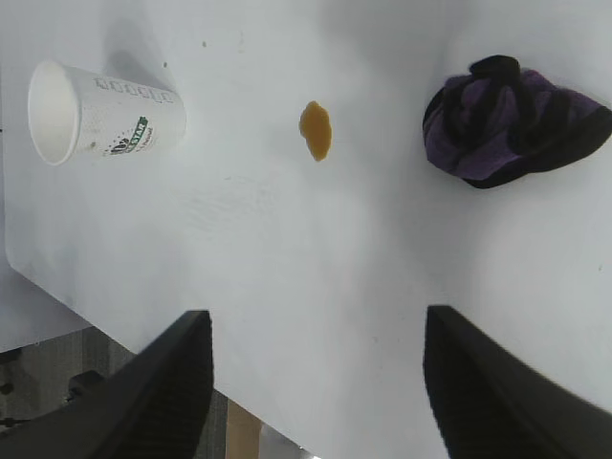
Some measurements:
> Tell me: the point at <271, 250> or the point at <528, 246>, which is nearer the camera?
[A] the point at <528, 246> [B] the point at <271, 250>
A
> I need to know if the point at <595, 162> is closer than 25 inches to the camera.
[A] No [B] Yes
B
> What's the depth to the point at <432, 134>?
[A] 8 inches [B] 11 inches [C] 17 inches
B
